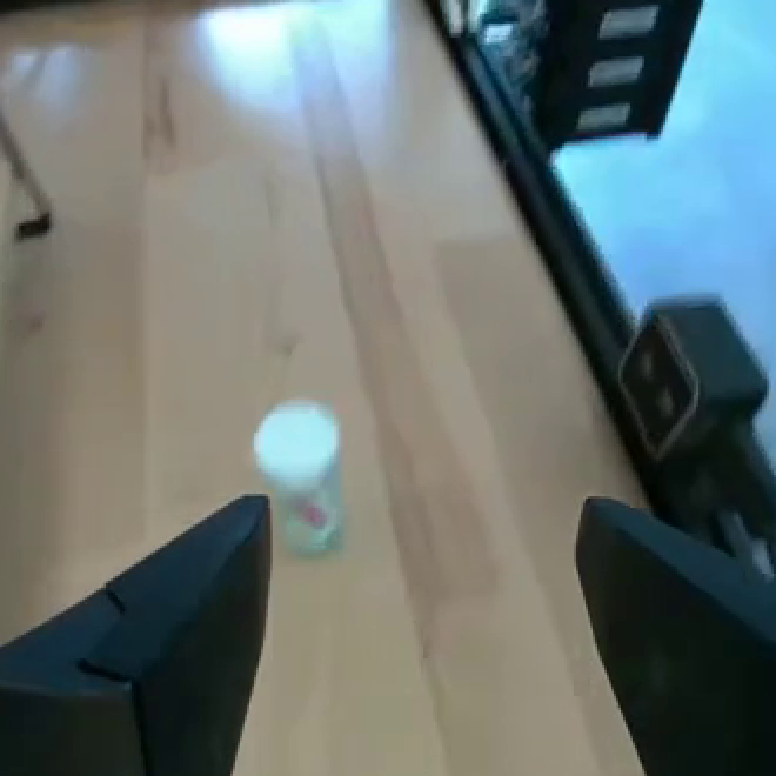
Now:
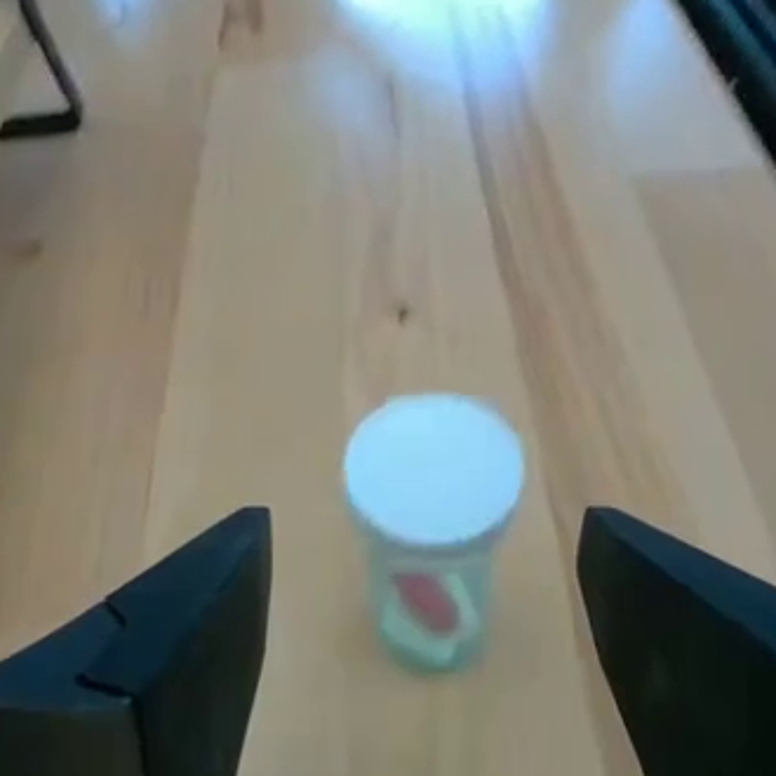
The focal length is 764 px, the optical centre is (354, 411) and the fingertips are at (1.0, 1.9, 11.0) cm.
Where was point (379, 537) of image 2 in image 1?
[278, 478]
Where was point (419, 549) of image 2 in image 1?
[301, 483]
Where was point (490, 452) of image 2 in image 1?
[338, 430]
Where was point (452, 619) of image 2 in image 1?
[323, 520]
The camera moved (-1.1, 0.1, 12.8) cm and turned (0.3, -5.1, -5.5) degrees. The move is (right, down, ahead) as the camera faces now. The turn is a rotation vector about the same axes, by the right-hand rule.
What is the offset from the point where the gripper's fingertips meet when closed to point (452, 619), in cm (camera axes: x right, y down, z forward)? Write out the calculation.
Same point in image 1: (323, 520)
Lens distortion: small
Without the rotation = (323, 520) rotated by (-0.3, 5.1, 5.5) degrees = (380, 524)
Disparity in y = 524 - 619 = -95 px
Pixels from centre = 524 - 411 = 113 px
Depth = (focal length * move down - pixels from centre * move ahead) / disparity = (764 * 0.1 - 113 * 12.8) / (-95) = (76.4 - 1446.4) / (-95) = -1370 / (-95) = 14.4 cm
Right of the camera = (x - centre x) * depth / focal length = (452 - 354) * 14.4 / 764 = 1.8 cm
Down from the camera = (y - centre y) * depth / focal length = (619 - 411) * 14.4 / 764 = 3.9 cm
Offset = (right, down, depth) - fingertips = (1.8, 3.9, 14.4) - (1.0, 1.9, 11.0) = (0.8, 2.0, 3.4) cm
Between the fingers? no
